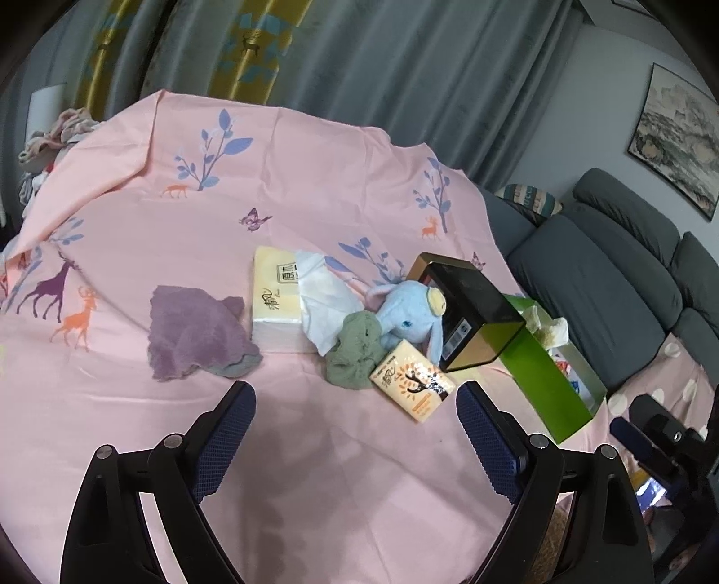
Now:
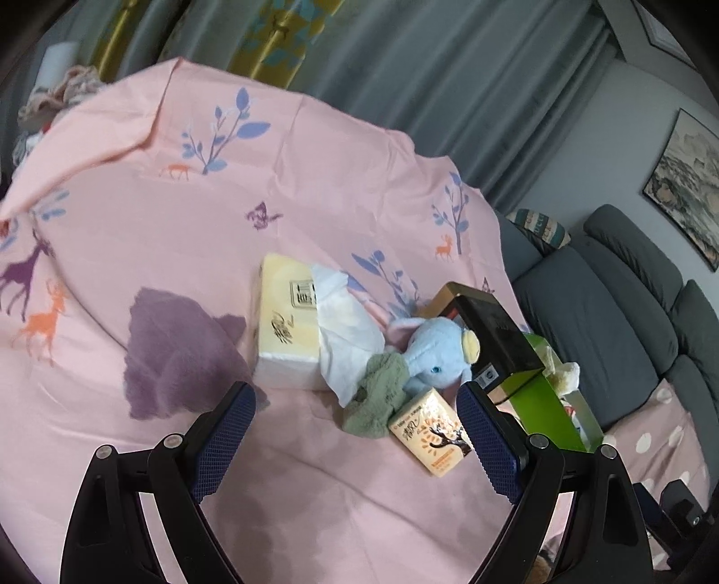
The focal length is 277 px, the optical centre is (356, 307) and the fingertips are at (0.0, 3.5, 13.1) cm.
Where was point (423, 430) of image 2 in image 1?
[400, 376]
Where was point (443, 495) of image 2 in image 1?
[433, 442]
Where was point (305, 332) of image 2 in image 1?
[289, 300]
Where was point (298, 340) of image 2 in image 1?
[283, 307]
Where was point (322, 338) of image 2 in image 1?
[303, 303]
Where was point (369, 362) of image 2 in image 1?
[345, 320]
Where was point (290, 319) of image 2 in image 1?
[277, 292]
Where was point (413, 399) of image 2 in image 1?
[390, 351]
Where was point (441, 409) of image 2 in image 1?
[414, 358]
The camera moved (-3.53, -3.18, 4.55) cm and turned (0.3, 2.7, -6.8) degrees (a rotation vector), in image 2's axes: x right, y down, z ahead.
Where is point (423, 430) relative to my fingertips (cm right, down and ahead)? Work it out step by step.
Same point in image 1: (400, 376)
Lens distortion: too large to triangulate
Estimated depth ≈ 21.3 cm
Right of the camera ≈ 5.7 cm
Down from the camera ≈ 10.3 cm
From the fingertips = (right, down, depth) - fingertips = (5.7, 10.3, 21.3) - (0.0, 3.5, 13.1) = (5.7, 6.8, 8.2) cm
Between the fingers? no
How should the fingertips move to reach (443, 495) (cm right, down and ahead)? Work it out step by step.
Same point in image 1: (433, 442)
Lens distortion: too large to triangulate
Estimated depth ≈ 20.4 cm
Right of the camera ≈ 8.1 cm
Down from the camera ≈ 17.4 cm
From the fingertips = (right, down, depth) - fingertips = (8.1, 17.4, 20.4) - (0.0, 3.5, 13.1) = (8.1, 13.9, 7.3) cm
Between the fingers? no
